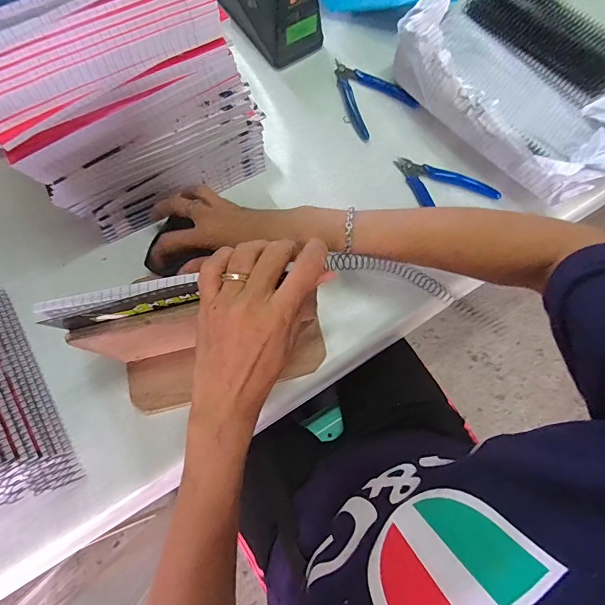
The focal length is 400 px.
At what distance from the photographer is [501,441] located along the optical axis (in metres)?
0.31

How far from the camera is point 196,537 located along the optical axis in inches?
11.03

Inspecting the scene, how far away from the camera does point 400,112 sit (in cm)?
48.7

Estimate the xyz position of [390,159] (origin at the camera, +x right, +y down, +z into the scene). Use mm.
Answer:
(106, -174, 476)

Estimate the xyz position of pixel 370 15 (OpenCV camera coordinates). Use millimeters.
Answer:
(91, -384, 516)

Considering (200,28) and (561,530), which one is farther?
(200,28)

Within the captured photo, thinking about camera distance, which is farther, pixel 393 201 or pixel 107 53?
pixel 393 201

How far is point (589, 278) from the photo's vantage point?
0.947 ft

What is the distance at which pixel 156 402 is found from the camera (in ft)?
1.31

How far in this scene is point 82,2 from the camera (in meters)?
0.25

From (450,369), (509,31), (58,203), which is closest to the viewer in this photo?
(58,203)

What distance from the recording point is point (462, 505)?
27.9 cm

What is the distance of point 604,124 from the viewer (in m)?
0.46

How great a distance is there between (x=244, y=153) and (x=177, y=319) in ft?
0.73

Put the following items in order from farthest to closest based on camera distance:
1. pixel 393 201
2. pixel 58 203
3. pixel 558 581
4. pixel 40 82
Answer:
pixel 393 201
pixel 58 203
pixel 40 82
pixel 558 581

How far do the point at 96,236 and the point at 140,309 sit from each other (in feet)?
0.62

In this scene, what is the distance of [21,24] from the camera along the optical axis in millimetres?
245

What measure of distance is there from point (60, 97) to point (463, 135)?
0.40 m

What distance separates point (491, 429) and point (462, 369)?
170 millimetres

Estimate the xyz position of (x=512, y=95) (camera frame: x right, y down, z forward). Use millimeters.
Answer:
(268, -264, 494)

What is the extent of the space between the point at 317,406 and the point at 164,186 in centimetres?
53.8

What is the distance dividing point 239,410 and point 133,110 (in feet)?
0.86

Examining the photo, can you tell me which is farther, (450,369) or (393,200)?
(450,369)
